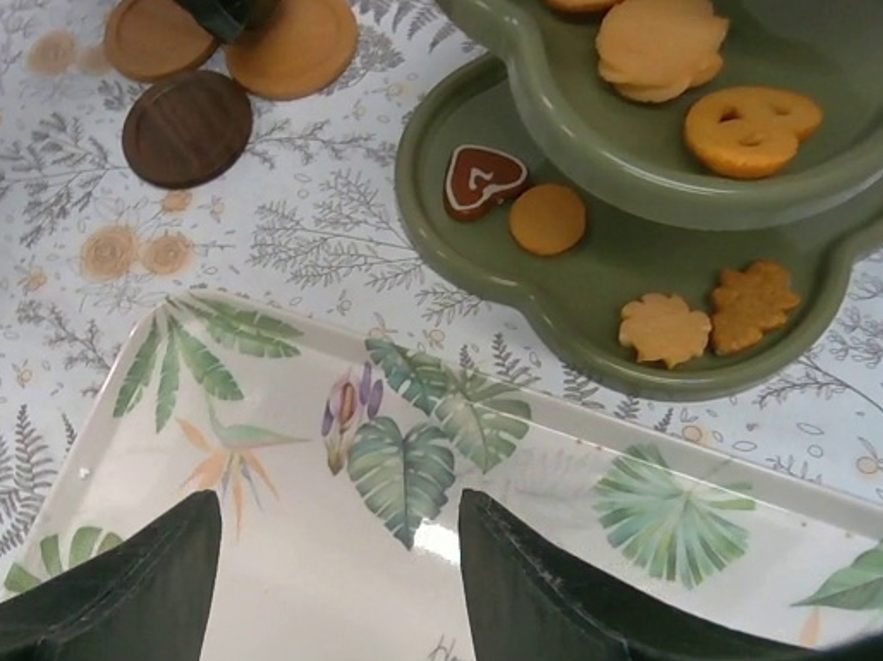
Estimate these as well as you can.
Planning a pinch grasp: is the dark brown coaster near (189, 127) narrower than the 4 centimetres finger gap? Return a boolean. false
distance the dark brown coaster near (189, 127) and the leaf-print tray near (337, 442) 23.8 centimetres
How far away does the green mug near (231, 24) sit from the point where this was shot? 41.2 centimetres
